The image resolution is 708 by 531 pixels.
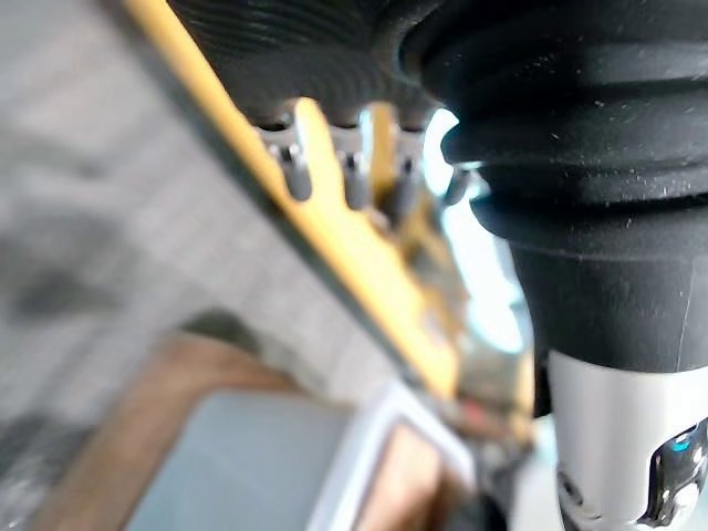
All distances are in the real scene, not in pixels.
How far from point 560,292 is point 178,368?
568mm

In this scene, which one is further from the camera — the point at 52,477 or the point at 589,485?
the point at 52,477

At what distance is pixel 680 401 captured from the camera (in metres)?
0.088

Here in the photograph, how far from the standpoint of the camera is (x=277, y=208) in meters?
0.750

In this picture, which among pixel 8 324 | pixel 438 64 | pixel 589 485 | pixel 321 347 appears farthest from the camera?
pixel 321 347

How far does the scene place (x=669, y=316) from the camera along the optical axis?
0.235 feet

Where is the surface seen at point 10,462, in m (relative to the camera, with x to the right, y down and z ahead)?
(-0.456, 0.239, 0.423)

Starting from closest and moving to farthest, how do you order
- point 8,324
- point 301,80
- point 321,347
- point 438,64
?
point 438,64 < point 301,80 < point 8,324 < point 321,347

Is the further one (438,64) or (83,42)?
(83,42)

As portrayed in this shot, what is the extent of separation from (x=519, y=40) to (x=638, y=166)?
0.027 meters

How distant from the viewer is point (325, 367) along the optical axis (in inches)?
36.57

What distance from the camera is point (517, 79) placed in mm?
55

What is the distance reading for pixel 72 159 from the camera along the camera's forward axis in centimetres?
46.6

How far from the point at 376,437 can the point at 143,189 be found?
51.5cm

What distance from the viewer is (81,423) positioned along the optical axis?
48.7cm

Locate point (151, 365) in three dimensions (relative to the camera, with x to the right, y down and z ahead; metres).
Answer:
(-0.346, 0.144, 0.546)

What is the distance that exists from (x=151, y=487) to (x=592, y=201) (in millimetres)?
539

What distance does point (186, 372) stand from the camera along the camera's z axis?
508 millimetres

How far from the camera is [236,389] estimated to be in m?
0.490

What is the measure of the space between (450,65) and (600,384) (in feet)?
0.288

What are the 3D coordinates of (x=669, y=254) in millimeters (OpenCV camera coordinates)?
(54, -4, 59)

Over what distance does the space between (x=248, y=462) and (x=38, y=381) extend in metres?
0.324

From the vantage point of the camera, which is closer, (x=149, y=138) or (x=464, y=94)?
(x=464, y=94)
